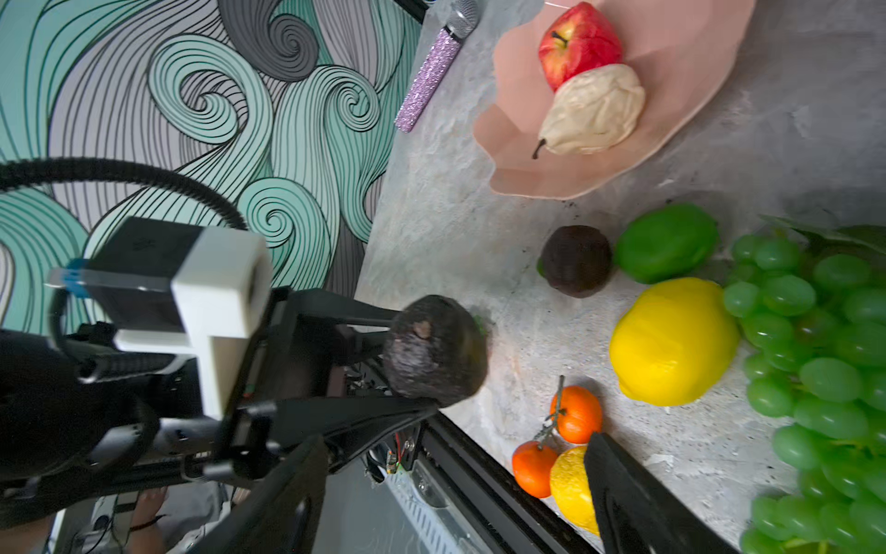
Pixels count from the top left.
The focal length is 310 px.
> Horizontally, relative to the salmon-pink fruit bowl at (681, 37), is the dark avocado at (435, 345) left or right in the picture?
left
> Across the image, toward the lemon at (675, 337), which way does the dark avocado need to go? Left or right?
right
> From the camera's view, compared with the dark avocado, is the red apple right or left?
right
> Considering only the image's vertical axis, to reach the dark avocado, which way does the red apple need to move?
down
> Given the lemon, is the salmon-pink fruit bowl at (681, 37) down or up from it in the picture?
up
